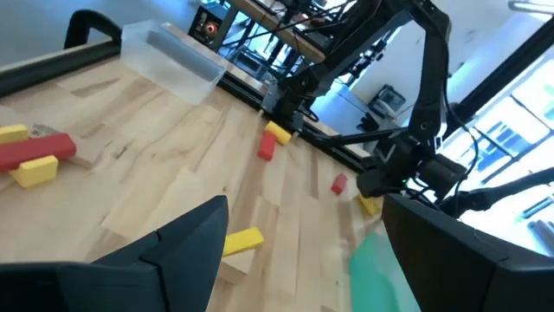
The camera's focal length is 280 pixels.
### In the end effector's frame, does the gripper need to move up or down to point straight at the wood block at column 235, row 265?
down

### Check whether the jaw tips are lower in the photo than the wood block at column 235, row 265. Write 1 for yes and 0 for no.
0

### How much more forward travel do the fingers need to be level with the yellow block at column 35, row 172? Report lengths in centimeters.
17 cm

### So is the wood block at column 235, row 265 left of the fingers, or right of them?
left

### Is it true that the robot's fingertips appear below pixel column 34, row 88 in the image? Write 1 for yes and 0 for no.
1

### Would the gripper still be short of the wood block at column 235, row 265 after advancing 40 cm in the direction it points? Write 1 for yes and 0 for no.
0

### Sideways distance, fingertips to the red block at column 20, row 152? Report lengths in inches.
left 11 in

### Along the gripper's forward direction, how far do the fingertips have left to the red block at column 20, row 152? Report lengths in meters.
0.17 m

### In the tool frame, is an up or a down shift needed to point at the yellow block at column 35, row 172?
down

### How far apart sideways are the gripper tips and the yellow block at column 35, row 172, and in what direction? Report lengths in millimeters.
left 262 mm

